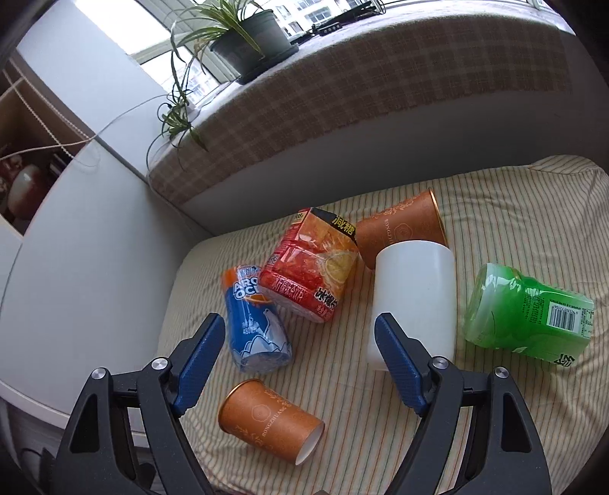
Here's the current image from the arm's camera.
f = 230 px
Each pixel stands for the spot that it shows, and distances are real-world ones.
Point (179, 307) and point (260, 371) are 28.7 cm apart.
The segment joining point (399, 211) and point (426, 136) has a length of 21.4 cm.
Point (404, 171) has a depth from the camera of 36.7 cm.
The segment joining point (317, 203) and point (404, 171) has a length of 18.9 cm.
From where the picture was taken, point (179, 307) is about 42.6 cm away.
